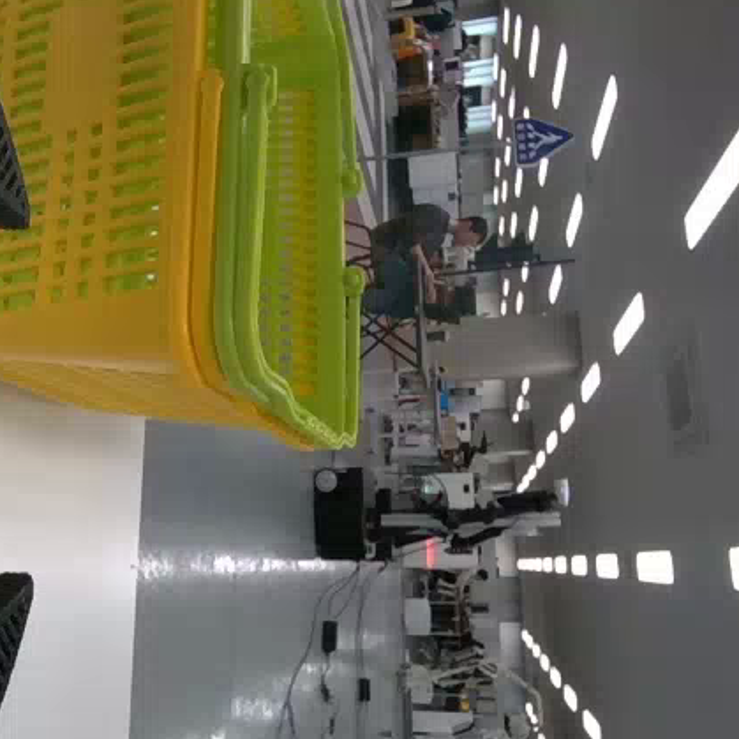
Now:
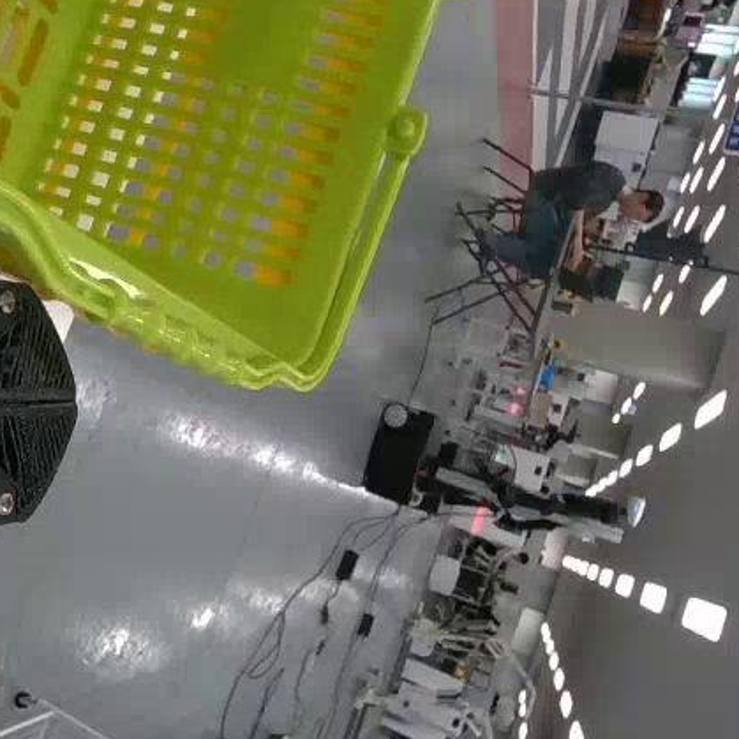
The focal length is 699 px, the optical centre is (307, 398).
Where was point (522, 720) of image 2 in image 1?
[538, 729]
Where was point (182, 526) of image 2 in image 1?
[175, 648]
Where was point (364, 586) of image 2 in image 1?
[350, 652]
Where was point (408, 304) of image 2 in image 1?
hidden
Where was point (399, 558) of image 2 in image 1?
[372, 614]
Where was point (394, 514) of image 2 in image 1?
[354, 572]
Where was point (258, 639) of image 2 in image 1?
[273, 737]
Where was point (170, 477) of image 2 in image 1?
[152, 604]
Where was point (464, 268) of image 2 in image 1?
hidden
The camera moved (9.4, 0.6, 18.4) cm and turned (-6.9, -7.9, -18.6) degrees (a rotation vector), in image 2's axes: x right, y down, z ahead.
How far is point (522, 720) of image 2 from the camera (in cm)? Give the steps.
Match in image 1: (538, 729)
Lens distortion: small
Without the rotation = (538, 729) rotated by (6.9, 7.9, 18.6) degrees = (527, 714)
Shift in y = 714 − 720 = -6 px, too small to triangulate
Estimated depth ≈ 964.8 cm
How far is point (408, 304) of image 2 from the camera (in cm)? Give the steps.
Match in image 1: hidden, so can't triangulate
Estimated depth ≈ 415.8 cm
